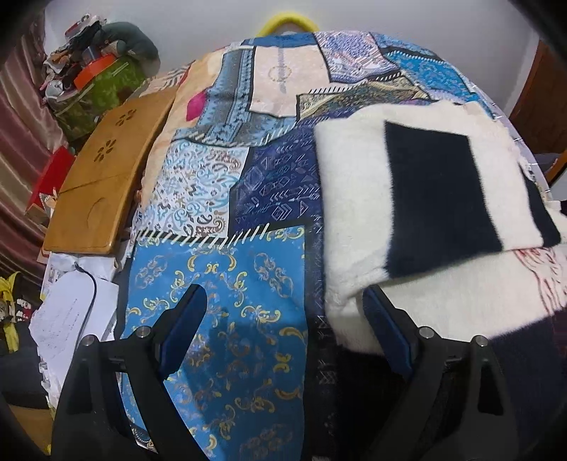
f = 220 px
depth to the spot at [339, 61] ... 39 cm
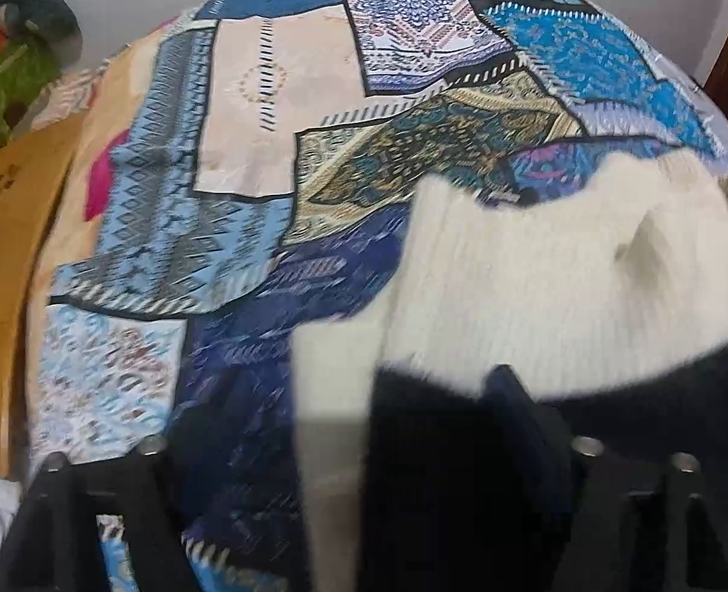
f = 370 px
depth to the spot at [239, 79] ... 34 cm
